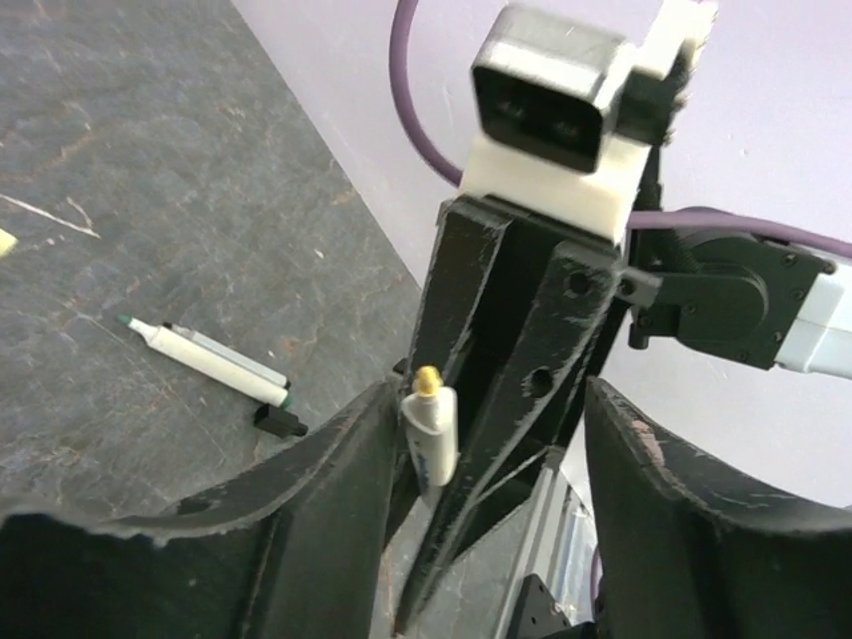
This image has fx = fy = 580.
- How much lateral travel brings the tool tip in line with the pen at (172, 345)?
- Looks like 17.6 centimeters to the left.
- How much reach is still needed along the approach axis to get level with the pen at (172, 345)?
- Looks like 11.1 centimeters.
